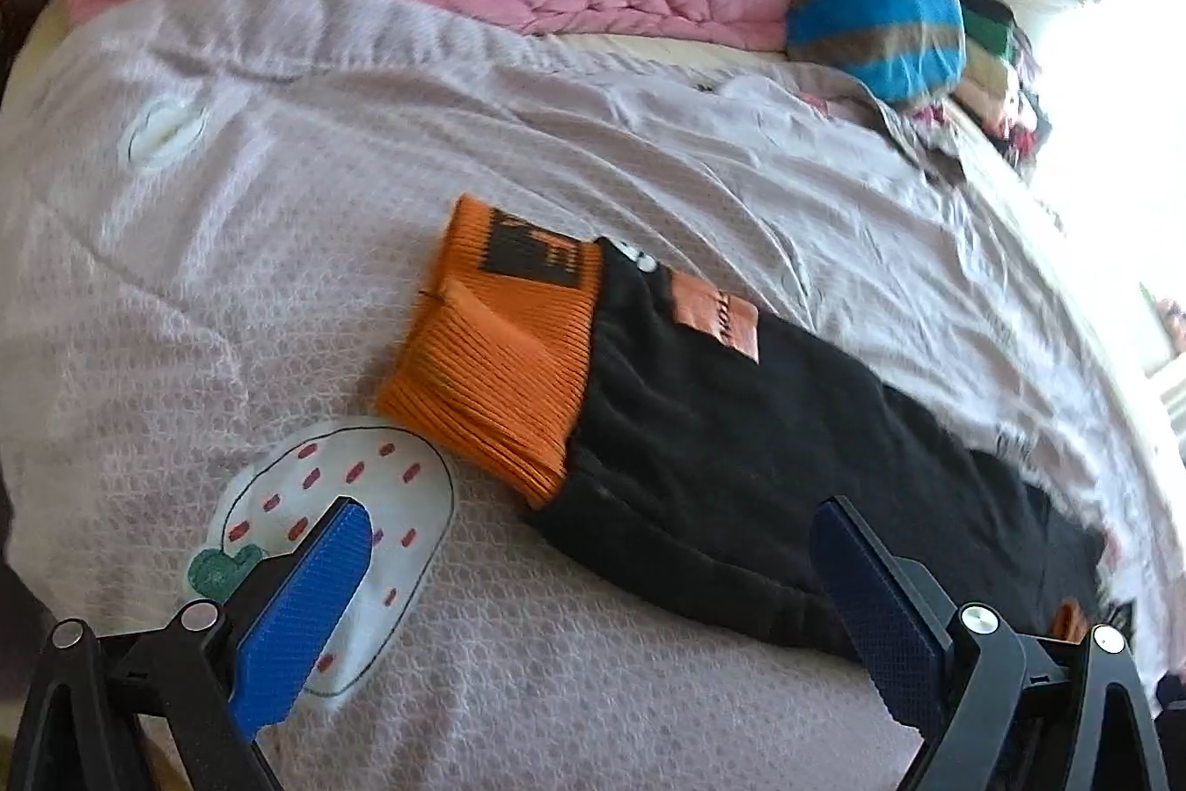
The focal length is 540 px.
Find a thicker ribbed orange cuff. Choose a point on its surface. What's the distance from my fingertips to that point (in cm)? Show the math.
Where the fingertips would meet: at (585, 499), depth ~ 13.1 cm
Thicker ribbed orange cuff: at (491, 377), depth ~ 13.4 cm
Forward = object depth - fingertip depth = 13.4 - 13.1 = 0.3 cm
Right of the fingertips ~ -2.3 cm
Down from the fingertips ~ -3.0 cm
Straight-line distance = sqrt(forward**2 + right**2 + down**2) = sqrt(0.3**2 + (-2.3)**2 + (-3.0)**2) = 3.8 cm
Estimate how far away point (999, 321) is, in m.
0.393
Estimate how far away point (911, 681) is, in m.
0.062
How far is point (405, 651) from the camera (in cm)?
10.7
